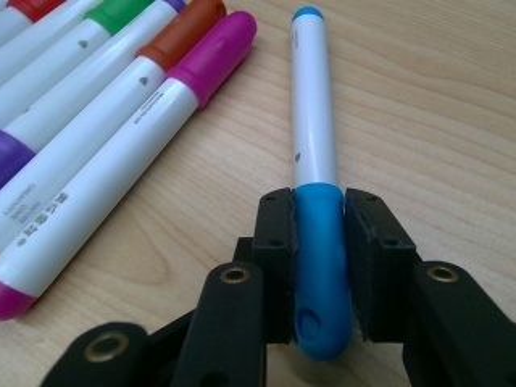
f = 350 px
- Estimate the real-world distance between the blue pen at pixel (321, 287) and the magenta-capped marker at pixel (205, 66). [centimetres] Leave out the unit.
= 9.4
